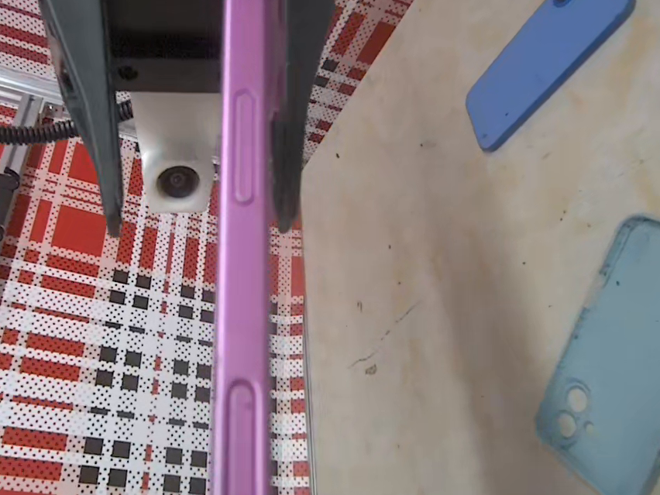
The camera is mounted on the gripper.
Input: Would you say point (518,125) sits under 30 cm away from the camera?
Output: no
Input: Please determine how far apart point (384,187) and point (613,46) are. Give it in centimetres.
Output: 27.9 cm
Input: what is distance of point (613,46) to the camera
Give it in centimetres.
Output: 39.7 cm
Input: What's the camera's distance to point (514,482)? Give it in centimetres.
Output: 40.5 cm
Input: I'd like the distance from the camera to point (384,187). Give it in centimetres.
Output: 63.4 cm
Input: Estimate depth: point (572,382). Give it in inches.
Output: 14.9 in
